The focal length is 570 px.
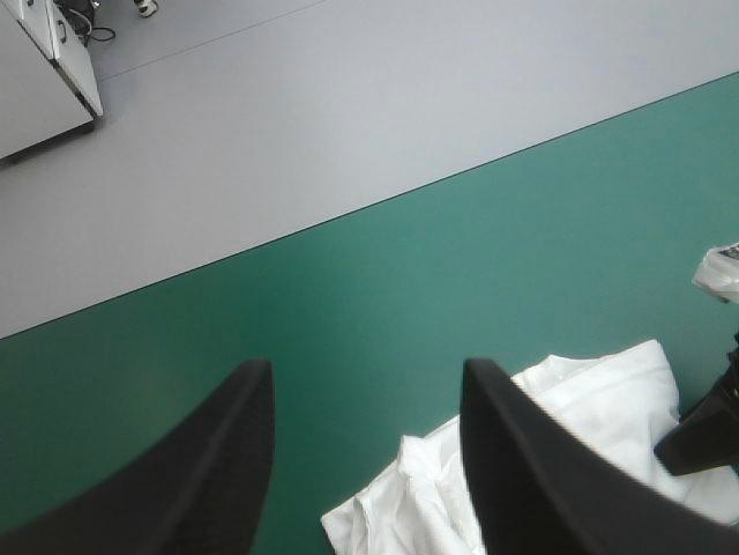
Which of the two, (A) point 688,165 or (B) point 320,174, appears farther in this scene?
(B) point 320,174

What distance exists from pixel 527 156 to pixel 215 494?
0.58 meters

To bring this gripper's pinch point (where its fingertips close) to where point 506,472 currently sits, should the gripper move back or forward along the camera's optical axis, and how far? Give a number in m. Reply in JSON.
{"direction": "back", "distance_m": 0.032}

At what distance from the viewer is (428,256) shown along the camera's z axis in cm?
56.6

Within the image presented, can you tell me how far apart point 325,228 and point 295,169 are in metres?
1.19

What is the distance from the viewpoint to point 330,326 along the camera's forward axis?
21.36 inches

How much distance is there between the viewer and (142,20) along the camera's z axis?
2.36 meters

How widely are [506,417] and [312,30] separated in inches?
86.63

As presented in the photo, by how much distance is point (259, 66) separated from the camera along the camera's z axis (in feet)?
6.78

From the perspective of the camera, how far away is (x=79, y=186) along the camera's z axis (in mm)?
1910

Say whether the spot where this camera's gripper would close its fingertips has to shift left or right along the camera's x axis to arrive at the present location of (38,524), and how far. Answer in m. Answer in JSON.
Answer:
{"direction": "left", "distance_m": 0.038}

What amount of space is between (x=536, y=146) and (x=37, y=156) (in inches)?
77.17

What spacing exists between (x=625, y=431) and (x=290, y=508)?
0.874 feet

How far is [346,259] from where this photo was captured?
582mm

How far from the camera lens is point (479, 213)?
0.58 metres

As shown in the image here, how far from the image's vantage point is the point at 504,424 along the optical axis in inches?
3.52

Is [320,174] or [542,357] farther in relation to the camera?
[320,174]

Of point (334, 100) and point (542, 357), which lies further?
point (334, 100)

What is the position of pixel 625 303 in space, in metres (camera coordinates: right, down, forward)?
(0.228, 0.048, 0.503)

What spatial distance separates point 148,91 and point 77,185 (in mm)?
446

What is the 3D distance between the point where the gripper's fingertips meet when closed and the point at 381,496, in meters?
0.37

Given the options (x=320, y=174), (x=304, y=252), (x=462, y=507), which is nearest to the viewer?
(x=462, y=507)

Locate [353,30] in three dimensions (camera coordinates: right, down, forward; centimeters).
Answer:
(-3.9, -78.9, 207.0)

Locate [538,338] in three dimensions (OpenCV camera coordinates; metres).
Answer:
(0.152, 0.078, 0.499)

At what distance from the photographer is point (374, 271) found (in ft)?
1.86

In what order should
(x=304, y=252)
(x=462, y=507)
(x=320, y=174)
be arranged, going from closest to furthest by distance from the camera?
(x=462, y=507), (x=304, y=252), (x=320, y=174)

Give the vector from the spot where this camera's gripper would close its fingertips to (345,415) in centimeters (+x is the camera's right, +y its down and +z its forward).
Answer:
(-1.8, 11.2, 37.2)
